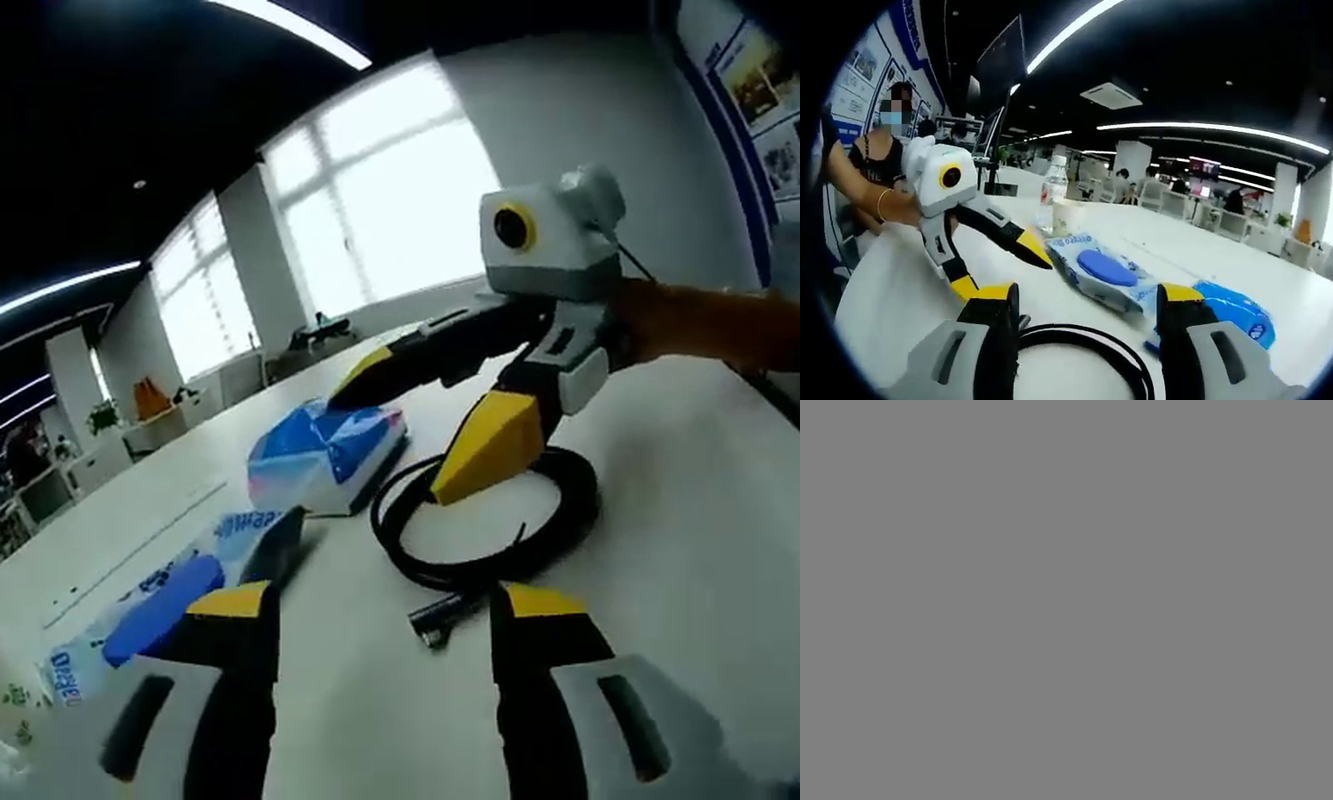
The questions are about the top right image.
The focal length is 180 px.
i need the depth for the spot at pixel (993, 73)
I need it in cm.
78.2 centimeters
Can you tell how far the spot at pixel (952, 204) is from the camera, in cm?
17.9 centimeters
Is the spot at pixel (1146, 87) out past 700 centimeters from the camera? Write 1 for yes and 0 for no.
0
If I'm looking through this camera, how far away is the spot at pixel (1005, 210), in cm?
55.0 centimeters
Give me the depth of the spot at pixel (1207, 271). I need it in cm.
29.6 centimeters
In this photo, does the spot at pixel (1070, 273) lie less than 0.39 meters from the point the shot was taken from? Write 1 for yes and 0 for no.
1
